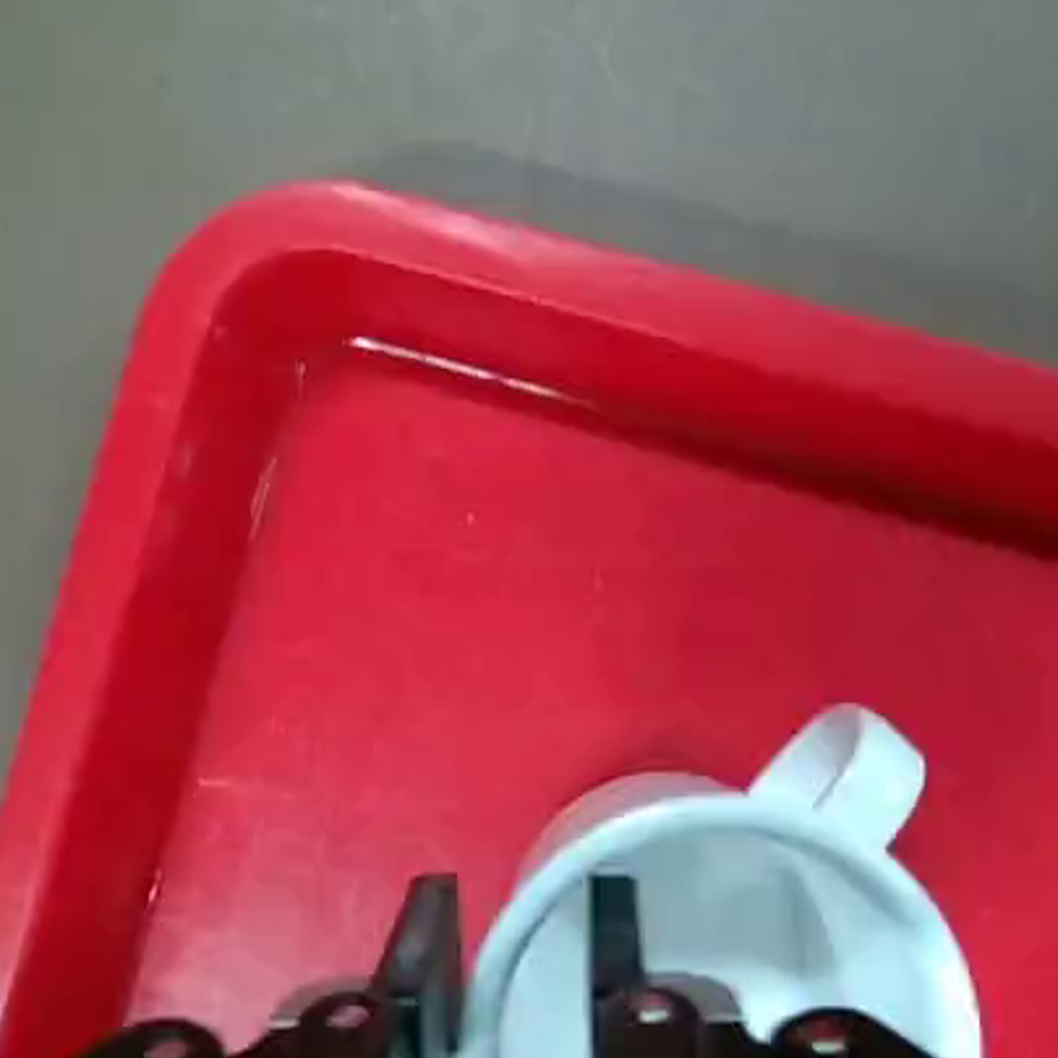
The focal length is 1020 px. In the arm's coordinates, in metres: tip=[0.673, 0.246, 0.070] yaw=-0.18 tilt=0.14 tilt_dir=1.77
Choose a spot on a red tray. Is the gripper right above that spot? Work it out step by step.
Red tray: at (481, 515)
Where the gripper would land: (530, 925)
Offset right in the image: about -0.016 m
Offset up in the image: about 0.068 m
Image right, in the arm's axes = (cos(yaw), sin(yaw)) = (cos(-0.18), sin(-0.18)) = (0.984, -0.179)
Image up, in the arm's axes = (-sin(yaw), cos(yaw)) = (0.179, 0.984)
Move = offset right * image right + offset up * image up = -0.016 * (0.984, -0.179) + 0.068 * (0.179, 0.984) = (-0.004, 0.070) m
New position = tip + move = (0.673, 0.246) + (-0.004, 0.070) = (0.669, 0.316) m
Distance to move = sqrt((-0.004)^2 + 0.070^2) = 0.070 m
Lined up (within 0.02 m)? 0.070 >= 0.02, so no
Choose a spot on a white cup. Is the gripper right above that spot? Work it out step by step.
White cup: at (771, 886)
Where the gripper would land: (530, 925)
Offset right in the image: about 0.041 m
Offset up in the image: about -0.003 m
Image right, in the arm's axes = (cos(yaw), sin(yaw)) = (cos(-0.18), sin(-0.18)) = (0.984, -0.179)
Image up, in the arm's axes = (-sin(yaw), cos(yaw)) = (0.179, 0.984)
Move = offset right * image right + offset up * image up = 0.041 * (0.984, -0.179) + (-0.003) * (0.179, 0.984) = (0.040, -0.010) m
New position = tip + move = (0.673, 0.246) + (0.040, -0.010) = (0.713, 0.236) m
Distance to move = sqrt(0.040^2 + (-0.010)^2) = 0.041 m
Lined up (within 0.02 m)? 0.041 >= 0.02, so no
